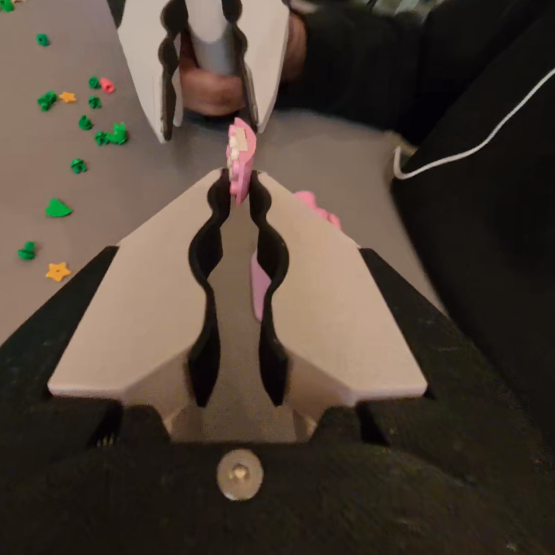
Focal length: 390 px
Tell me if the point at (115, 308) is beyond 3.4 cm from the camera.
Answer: yes
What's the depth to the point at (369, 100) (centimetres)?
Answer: about 36.9 cm
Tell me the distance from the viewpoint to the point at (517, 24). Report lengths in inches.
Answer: about 11.8 in
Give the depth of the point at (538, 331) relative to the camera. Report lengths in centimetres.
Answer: about 24.7 cm
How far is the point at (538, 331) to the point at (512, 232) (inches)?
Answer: about 2.4 in
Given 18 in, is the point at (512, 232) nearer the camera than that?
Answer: yes
